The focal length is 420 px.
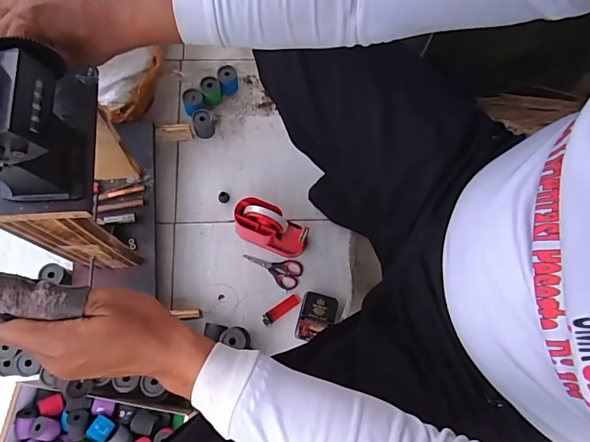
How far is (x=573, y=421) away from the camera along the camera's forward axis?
0.375 meters

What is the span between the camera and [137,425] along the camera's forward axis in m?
0.688

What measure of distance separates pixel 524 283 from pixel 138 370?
0.338m

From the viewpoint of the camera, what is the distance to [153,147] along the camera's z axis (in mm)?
874

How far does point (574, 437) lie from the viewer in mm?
384

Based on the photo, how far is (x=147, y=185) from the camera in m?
0.823

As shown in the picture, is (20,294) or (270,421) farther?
(270,421)

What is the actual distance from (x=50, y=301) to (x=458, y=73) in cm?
51.2

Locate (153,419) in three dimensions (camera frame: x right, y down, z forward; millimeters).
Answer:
(-235, 328, 683)

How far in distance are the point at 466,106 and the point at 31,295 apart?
0.524 m

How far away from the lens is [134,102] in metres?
0.848

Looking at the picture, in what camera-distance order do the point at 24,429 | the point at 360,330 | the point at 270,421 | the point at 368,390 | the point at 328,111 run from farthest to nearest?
the point at 24,429 > the point at 328,111 > the point at 360,330 > the point at 368,390 > the point at 270,421

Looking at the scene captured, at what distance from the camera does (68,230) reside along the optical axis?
531mm

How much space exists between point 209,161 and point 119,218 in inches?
9.06

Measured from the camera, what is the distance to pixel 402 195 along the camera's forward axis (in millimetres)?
565

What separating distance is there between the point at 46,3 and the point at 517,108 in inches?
36.82

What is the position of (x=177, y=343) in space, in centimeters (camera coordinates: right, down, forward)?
(-10.1, 10.5, 35.4)

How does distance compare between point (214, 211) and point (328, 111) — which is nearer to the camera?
point (328, 111)

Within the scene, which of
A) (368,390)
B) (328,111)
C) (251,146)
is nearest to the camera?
(368,390)

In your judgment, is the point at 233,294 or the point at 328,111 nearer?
the point at 328,111

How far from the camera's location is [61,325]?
1.030ft

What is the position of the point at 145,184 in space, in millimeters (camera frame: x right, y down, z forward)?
(-297, -71, 820)

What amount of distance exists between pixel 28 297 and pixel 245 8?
34.1cm
